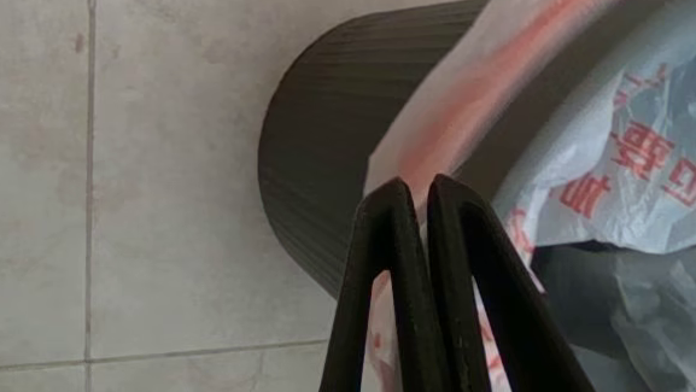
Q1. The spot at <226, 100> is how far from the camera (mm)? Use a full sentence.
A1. Seen from the camera, the spot at <226, 100> lies at a depth of 507 mm.

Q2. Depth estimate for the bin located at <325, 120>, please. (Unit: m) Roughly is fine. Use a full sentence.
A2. The depth of the bin located at <325, 120> is 0.43 m.

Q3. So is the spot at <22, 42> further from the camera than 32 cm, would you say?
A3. yes

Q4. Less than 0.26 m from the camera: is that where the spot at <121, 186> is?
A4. no

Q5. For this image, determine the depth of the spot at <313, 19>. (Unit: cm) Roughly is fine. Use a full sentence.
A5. Measured from the camera, the spot at <313, 19> is 52 cm away.

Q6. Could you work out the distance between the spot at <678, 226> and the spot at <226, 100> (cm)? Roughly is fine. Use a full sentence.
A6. The spot at <226, 100> lies at a distance from the spot at <678, 226> of about 29 cm.

